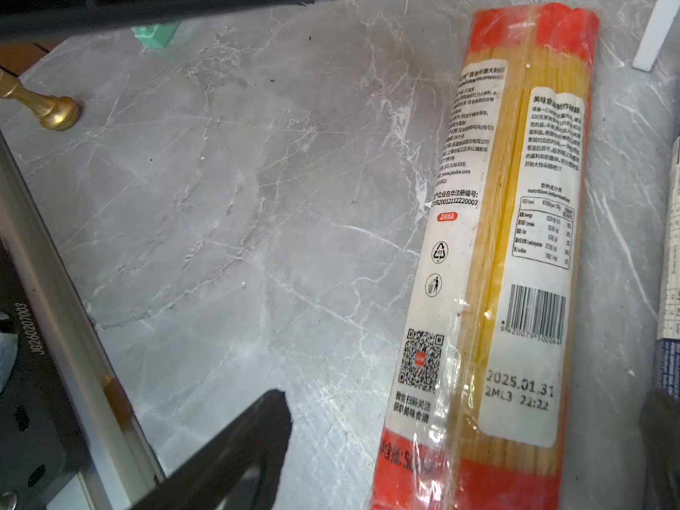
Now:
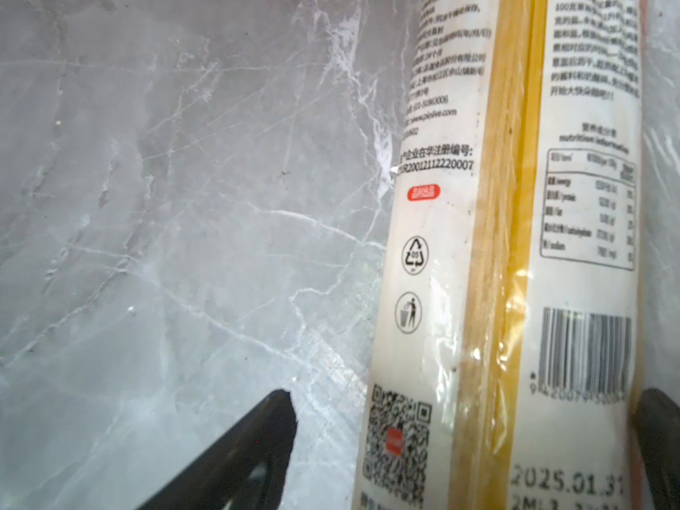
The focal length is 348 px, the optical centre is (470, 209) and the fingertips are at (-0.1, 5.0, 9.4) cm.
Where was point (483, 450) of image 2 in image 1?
[471, 361]
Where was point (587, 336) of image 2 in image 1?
[535, 302]
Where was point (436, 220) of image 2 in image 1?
[453, 233]
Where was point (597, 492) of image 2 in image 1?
[535, 391]
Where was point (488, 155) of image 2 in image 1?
[486, 197]
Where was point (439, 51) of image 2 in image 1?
[462, 135]
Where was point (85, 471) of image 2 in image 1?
[202, 390]
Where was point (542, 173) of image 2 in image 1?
[516, 209]
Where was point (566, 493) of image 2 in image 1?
[517, 389]
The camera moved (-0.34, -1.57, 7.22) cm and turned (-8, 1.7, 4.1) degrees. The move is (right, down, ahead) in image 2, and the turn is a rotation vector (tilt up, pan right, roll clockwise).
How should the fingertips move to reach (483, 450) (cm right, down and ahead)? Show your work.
In image 1: (471, 361)
Lens distortion: small
With the camera's turn undone = (471, 361) rotated by (8, -1.7, -4.1) degrees = (470, 306)
Parallax in y = 306 - 450 = -144 px
Pixels from centre = 306 - 209 = 97 px
Depth = (focal length · move down - pixels from centre · move ahead) / parallax = (348 · (-1.57) - 97 · 7.22) / (-144) = (-546.36 - 700.34) / (-144) = -1246.7 / (-144) = 8.7 cm
Right of the camera ≈ 0.3 cm
Down from the camera ≈ 5.6 cm
Offset = (right, down, depth) - fingertips = (0.3, 5.6, 8.7) - (-0.1, 5.0, 9.4) = (0.4, 0.6, -0.7) cm
Between the fingers? yes
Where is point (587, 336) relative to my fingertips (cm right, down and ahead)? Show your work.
In image 1: (535, 302)
Lens distortion: small
With the camera's turn undone = (535, 302) rotated by (8, -1.7, -4.1) degrees = (527, 247)
Parallax in y = 247 - 336 = -89 px
Pixels from centre = 247 - 209 = 38 px
Depth = (focal length · move down - pixels from centre · move ahead) / parallax = (348 · (-1.57) - 38 · 7.22) / (-89) = (-546.36 - 274.36) / (-89) = -820.72 / (-89) = 9.2 cm
Right of the camera ≈ 3.1 cm
Down from the camera ≈ 3.2 cm
Offset = (right, down, depth) - fingertips = (3.1, 3.2, 9.2) - (-0.1, 5.0, 9.4) = (3.2, -1.8, -0.2) cm
Between the fingers? maybe
